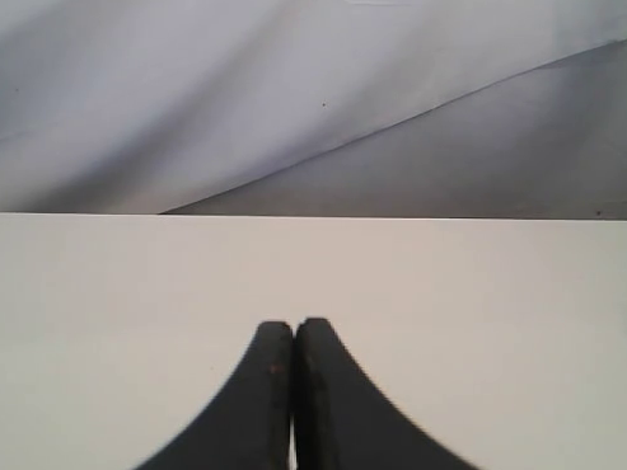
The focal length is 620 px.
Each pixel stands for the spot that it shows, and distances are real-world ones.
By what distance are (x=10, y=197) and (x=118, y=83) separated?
235 mm

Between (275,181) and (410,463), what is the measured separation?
35.87 inches

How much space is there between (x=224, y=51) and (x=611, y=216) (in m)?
0.727

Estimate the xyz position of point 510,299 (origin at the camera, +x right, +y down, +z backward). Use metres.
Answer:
(0.179, 0.058, -0.582)

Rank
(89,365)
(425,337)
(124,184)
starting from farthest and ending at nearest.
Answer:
(124,184) > (425,337) > (89,365)

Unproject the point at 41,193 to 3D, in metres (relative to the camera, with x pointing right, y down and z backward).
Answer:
(-0.397, -0.060, -0.901)

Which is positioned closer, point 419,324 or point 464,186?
point 419,324

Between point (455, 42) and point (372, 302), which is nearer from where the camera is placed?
point (372, 302)

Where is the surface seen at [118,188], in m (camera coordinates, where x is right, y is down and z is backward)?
(-0.289, -0.069, -0.920)

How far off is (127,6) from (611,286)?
0.661 m

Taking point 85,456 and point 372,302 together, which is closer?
point 85,456

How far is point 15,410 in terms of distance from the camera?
40.6 cm

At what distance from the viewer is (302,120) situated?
3.053 feet

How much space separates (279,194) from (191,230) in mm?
332

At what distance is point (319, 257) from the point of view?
0.631 metres

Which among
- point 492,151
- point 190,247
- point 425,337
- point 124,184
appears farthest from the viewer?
point 492,151

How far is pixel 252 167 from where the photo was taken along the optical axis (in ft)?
3.110

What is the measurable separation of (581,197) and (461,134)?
0.860 feet

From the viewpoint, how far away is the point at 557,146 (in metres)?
1.046

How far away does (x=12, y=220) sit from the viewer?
0.660m

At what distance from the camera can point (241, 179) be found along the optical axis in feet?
3.131

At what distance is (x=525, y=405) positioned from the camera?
0.450 meters

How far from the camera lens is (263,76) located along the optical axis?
0.888m
